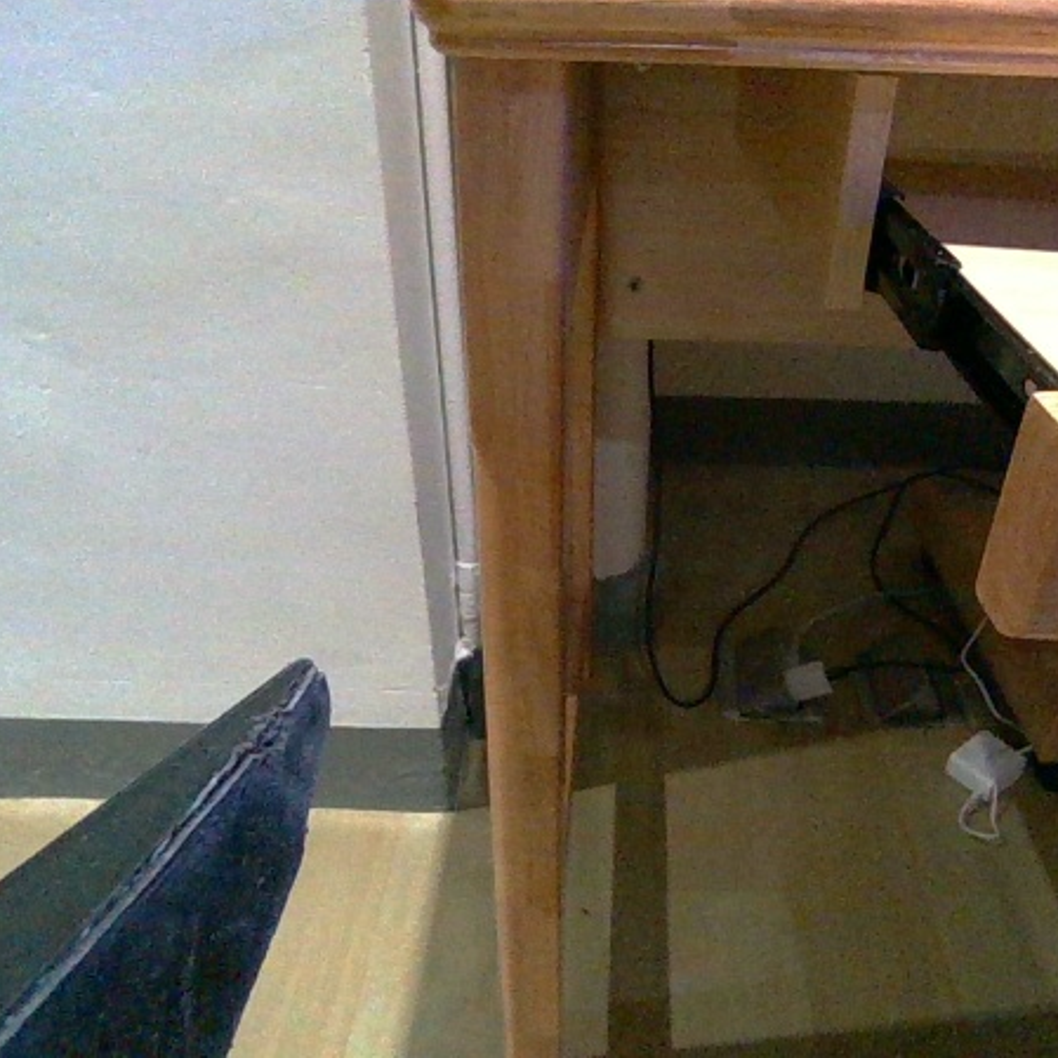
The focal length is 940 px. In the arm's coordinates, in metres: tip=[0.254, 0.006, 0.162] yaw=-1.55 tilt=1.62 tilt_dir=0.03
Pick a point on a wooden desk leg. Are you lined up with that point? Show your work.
Wooden desk leg: at (519, 109)
Spot straight below the gripper: below the picture
Error right in the picture ≈ -0.043 m
Error up in the picture ≈ 0.253 m
Picture right, in the arm's axes = (cos(yaw), sin(yaw)) = (cos(-1.55), sin(-1.55)) = (0.021, -1.000)
Picture up, in the arm's axes = (-sin(yaw), cos(yaw)) = (1.000, 0.021)
Move = error right × picture right + error up × picture up = -0.043 × (0.021, -1.000) + 0.253 × (1.000, 0.021) = (0.252, 0.048) m
New position = tip + move = (0.254, 0.006) + (0.252, 0.048) = (0.506, 0.054) m
Length of the move = √(0.252² + 0.048²) = 0.257 m
Lined up (within 0.02 m)? 0.257 ≥ 0.02, so no
